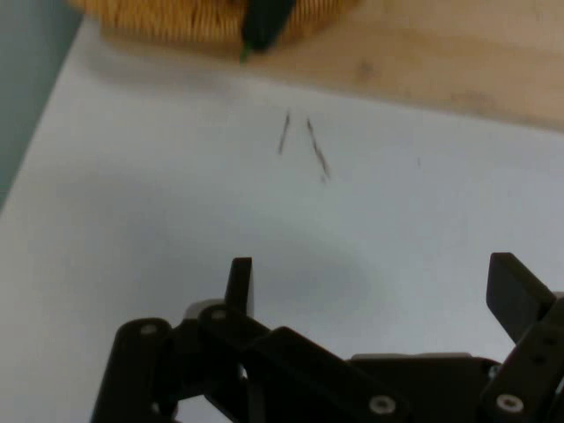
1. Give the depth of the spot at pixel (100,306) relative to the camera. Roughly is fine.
302 mm
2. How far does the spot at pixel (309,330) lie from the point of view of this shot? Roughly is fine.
286 mm
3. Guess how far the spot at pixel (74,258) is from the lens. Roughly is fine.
310 mm
